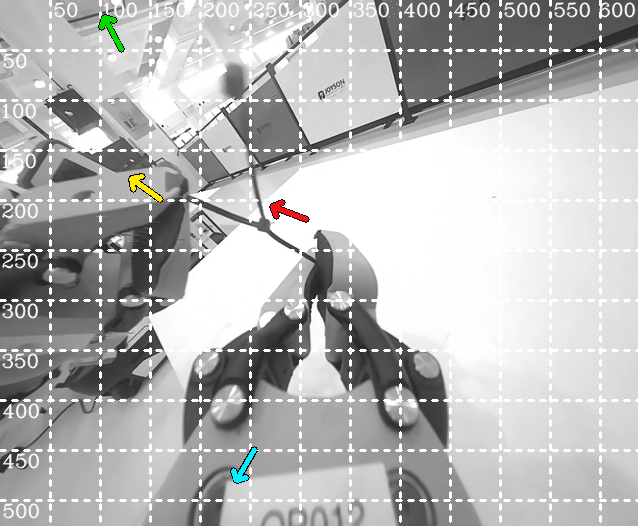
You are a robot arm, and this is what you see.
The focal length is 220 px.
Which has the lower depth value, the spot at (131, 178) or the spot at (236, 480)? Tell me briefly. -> The spot at (236, 480) is in front.
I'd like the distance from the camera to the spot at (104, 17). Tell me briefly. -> It's about 305.0cm away.
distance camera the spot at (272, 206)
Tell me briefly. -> 55.9cm or so.
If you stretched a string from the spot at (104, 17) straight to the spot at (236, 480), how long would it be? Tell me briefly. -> Roughly 546.9cm in a straight line.
